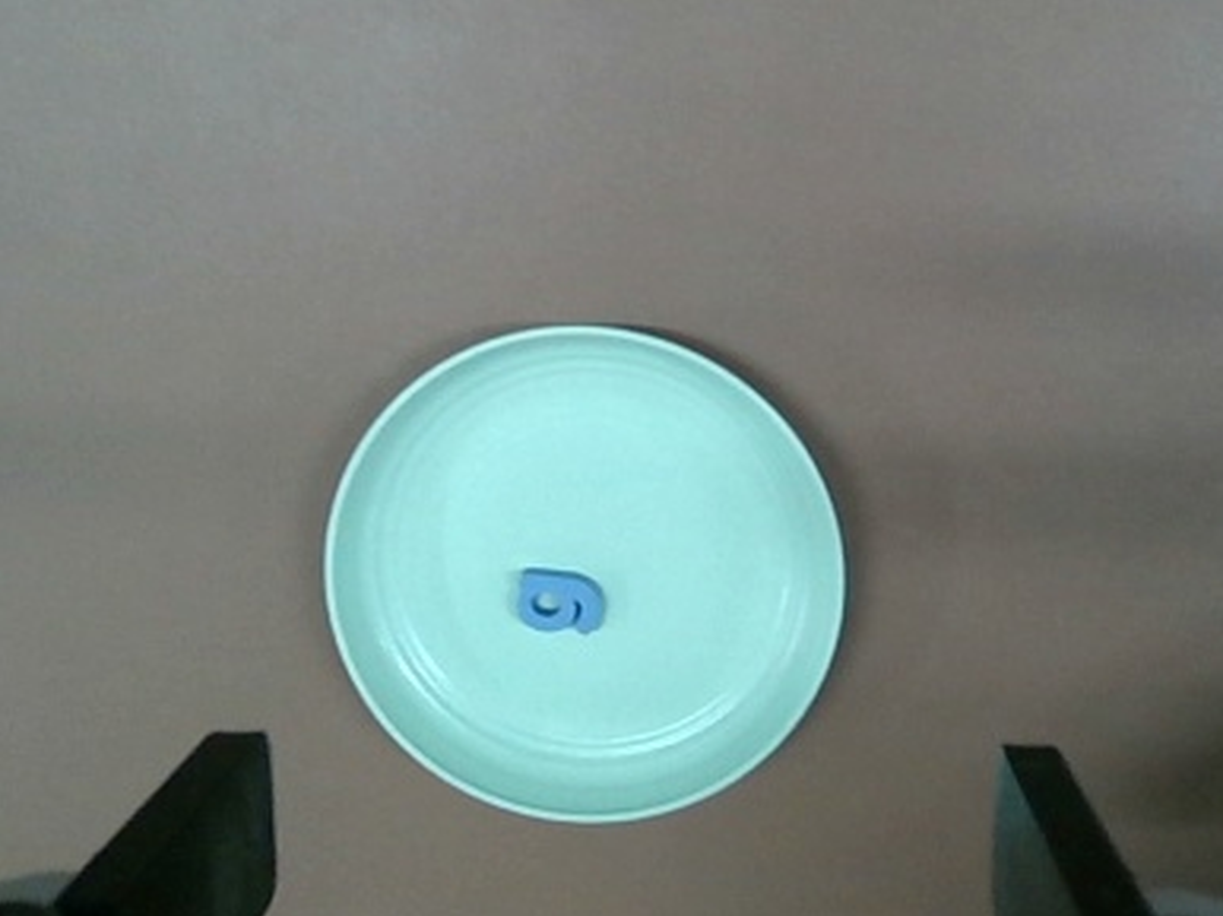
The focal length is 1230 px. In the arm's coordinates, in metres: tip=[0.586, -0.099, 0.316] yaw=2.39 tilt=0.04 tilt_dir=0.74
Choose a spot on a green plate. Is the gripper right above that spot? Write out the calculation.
Green plate: at (600, 454)
Going straight down, the gripper lands at: (689, 400)
Gap right in the picture: about -0.035 m
Gap up in the picture: about -0.022 m
Picture right, in the arm's axes = (cos(yaw), sin(yaw)) = (cos(2.39), sin(2.39)) = (-0.731, 0.683)
Picture up, in the arm's axes = (-sin(yaw), cos(yaw)) = (-0.683, -0.731)
Move = gap right * picture right + gap up * picture up = -0.035 * (-0.731, 0.683) + (-0.022) * (-0.683, -0.731) = (0.041, -0.008) m
Target = tip + move = (0.586, -0.099) + (0.041, -0.008) = (0.627, -0.107) m
Distance to move = sqrt(0.041^2 + (-0.008)^2) = 0.042 m
Lined up (within 0.02 m)? 0.042 >= 0.02, so no
